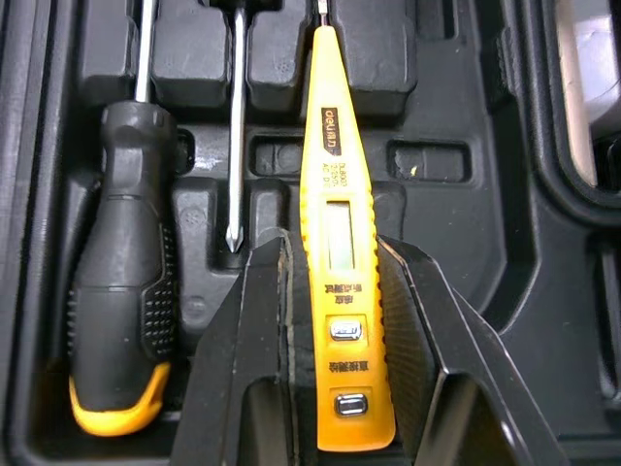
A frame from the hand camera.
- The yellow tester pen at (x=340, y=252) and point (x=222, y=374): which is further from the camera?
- the yellow tester pen at (x=340, y=252)
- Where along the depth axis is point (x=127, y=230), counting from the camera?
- 0.105 m
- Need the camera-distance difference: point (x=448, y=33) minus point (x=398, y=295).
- 0.055 m
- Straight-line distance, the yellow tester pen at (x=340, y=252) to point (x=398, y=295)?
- 0.020 m
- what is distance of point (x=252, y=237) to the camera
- 0.112 m
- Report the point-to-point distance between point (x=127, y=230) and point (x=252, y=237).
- 0.034 m
